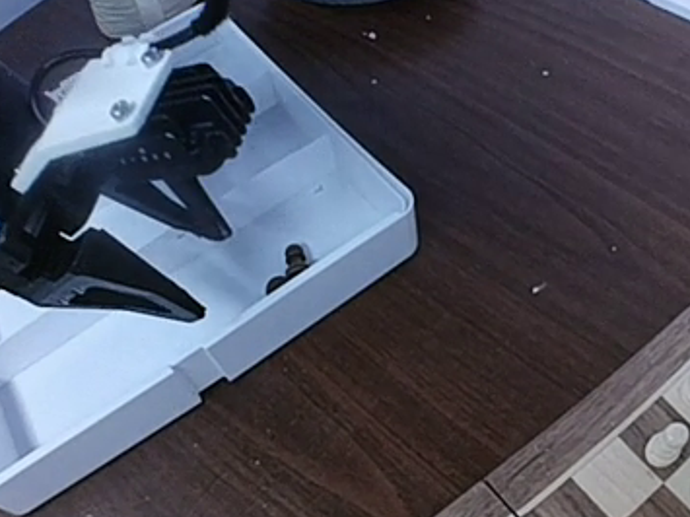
farther of the spot at (648, 12) and the spot at (471, 210)	spot at (648, 12)
farther of the spot at (675, 224) and the spot at (611, 55)	spot at (611, 55)
farther of the spot at (379, 492) and the spot at (374, 41)	spot at (374, 41)
the spot at (24, 325) camera range (cm)	35
straight-line distance the spot at (379, 492) to the spot at (675, 224) (cm)	23
the spot at (471, 210) / the spot at (24, 325) distance (cm)	27
